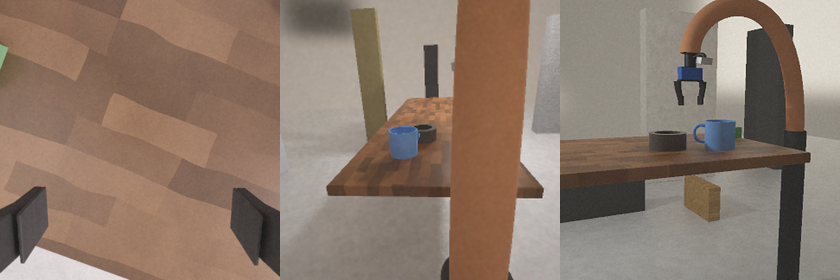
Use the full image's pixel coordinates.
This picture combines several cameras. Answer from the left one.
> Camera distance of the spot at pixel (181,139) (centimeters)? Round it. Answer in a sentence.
The range from the camera to the spot at pixel (181,139) is 26 cm.
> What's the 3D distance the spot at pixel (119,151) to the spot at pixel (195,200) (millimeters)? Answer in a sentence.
The 3D distance between the spot at pixel (119,151) and the spot at pixel (195,200) comes to 87 mm.
